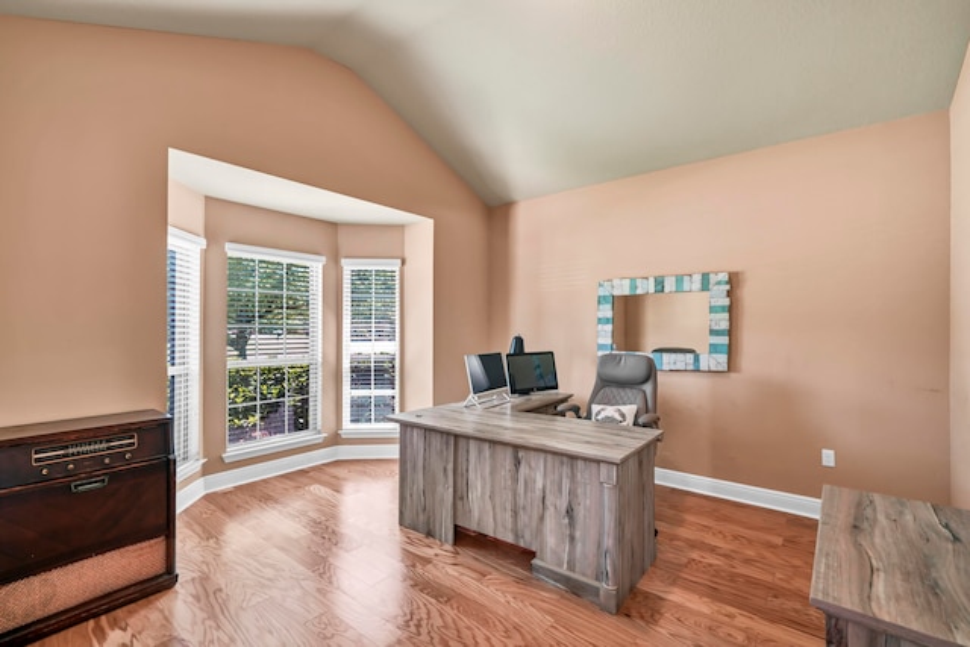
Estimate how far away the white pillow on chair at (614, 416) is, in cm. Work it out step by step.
Edge pixels: (591, 413), (635, 415)
Real size ≈ 31.8 cm
Size in the image = √((635 − 591)² + (415 − 413)²) = 44 px
Focal length ≈ 450 px
Depth = focal length × real size / size in the image = 450 × 31.8 / 44 = 325.2 cm
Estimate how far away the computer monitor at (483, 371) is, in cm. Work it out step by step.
Edge pixels: (483, 353), (489, 391)
Real size ≈ 28.6 cm
Size in the image = √((489 − 483)² + (391 − 353)²) = 38 px
Depth = focal length × real size / size in the image = 450 × 28.6 / 38 = 338.7 cm
